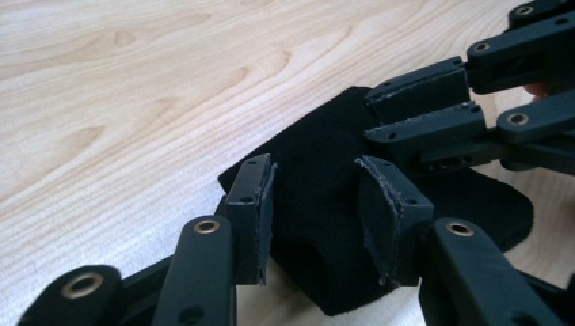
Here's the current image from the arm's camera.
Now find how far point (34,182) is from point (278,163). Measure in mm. 99
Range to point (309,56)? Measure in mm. 193
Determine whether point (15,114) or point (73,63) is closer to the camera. point (15,114)
